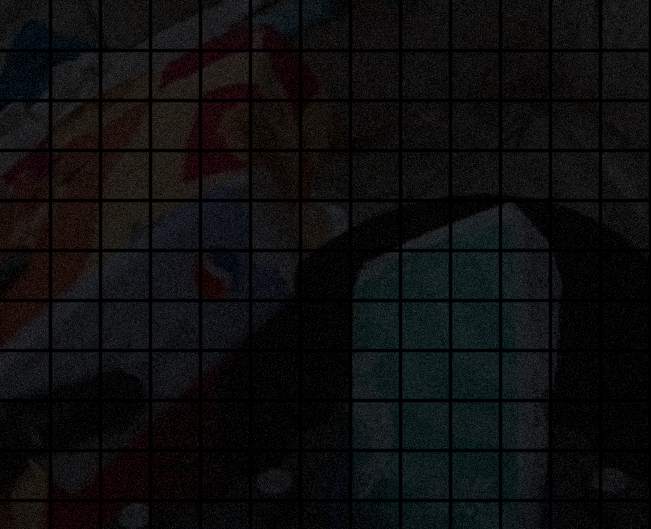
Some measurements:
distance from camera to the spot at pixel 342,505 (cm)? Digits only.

7.8

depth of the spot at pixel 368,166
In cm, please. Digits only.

113.0

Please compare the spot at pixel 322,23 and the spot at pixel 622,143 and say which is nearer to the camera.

spot at pixel 622,143

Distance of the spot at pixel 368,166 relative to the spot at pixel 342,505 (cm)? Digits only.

109.3

